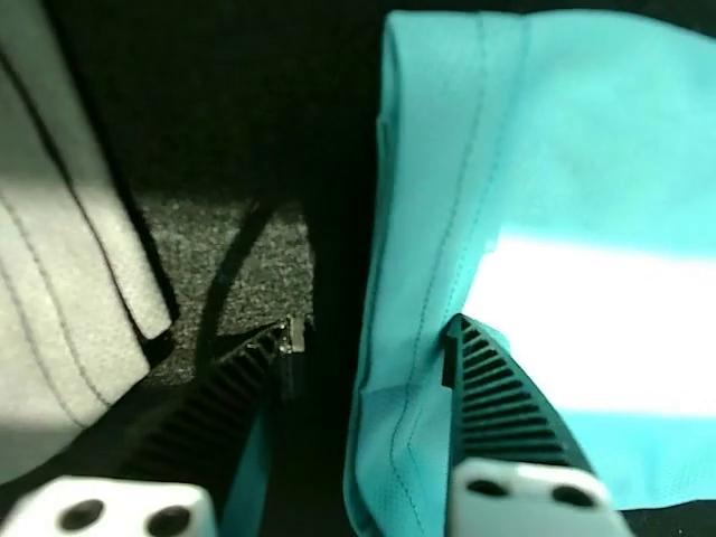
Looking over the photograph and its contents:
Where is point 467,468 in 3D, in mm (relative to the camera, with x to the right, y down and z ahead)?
(19, 32, 80)

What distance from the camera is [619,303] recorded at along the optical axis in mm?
141

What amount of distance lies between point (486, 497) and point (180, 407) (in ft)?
0.178

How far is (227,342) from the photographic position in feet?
0.480

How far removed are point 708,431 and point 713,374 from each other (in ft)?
0.068

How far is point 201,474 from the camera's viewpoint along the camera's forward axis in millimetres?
81

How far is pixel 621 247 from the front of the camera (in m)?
0.135

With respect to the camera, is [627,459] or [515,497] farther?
[627,459]

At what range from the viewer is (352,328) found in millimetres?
150

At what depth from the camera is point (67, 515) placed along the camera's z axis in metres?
0.072

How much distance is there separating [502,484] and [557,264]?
0.245ft

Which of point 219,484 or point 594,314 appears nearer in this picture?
point 219,484

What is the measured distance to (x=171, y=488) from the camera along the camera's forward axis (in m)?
0.076

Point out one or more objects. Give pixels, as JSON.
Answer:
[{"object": "pale cloth", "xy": [56, 281]}]

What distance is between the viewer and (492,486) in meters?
0.077

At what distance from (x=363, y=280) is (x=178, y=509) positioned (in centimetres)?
8.3

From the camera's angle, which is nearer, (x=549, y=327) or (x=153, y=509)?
(x=153, y=509)

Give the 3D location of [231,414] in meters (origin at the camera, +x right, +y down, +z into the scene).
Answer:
(-0.021, 0.029, 0.095)
